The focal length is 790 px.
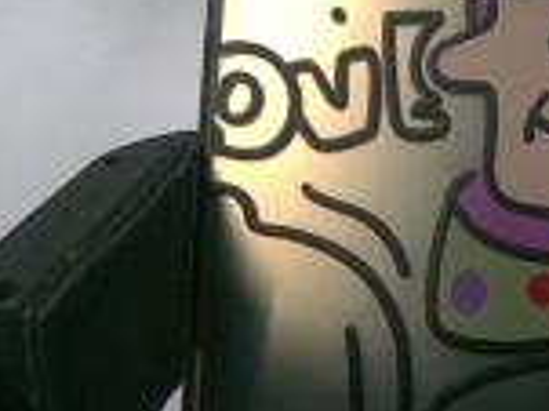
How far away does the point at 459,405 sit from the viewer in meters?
0.078

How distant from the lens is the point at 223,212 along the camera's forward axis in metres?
0.088

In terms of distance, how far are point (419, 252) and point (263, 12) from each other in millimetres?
32

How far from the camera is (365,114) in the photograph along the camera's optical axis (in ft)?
0.279

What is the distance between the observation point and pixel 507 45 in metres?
0.081

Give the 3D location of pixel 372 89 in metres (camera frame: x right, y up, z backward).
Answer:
(0.011, 0.013, -0.085)

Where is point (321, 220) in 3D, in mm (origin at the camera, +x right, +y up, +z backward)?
(5, -1, -85)

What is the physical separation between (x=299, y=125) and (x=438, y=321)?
0.026 metres

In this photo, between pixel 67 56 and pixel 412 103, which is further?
pixel 67 56

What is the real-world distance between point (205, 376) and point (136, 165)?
2.3cm

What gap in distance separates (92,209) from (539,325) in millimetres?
45

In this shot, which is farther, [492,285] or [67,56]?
[67,56]

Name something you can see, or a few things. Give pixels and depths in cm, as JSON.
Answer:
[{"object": "phone case", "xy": [529, 161], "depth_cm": 7.9}]

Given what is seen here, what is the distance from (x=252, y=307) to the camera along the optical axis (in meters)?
0.085

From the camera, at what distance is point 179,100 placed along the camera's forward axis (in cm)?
26.6

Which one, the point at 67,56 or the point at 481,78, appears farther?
the point at 67,56

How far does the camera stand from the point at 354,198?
0.085m

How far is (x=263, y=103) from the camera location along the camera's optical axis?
0.088 meters
